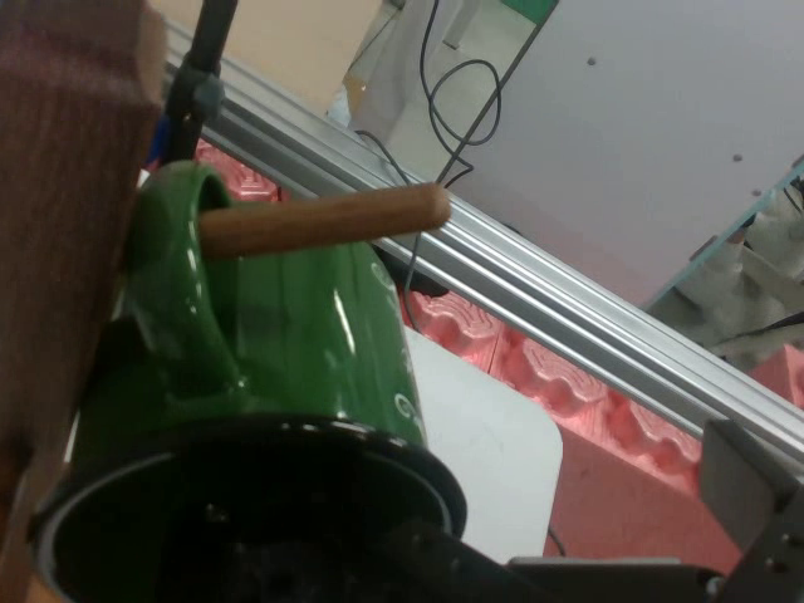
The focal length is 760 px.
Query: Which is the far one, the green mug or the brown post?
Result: the green mug
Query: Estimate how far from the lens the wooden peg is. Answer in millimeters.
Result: ~137 mm
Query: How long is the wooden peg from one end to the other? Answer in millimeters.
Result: ~46 mm
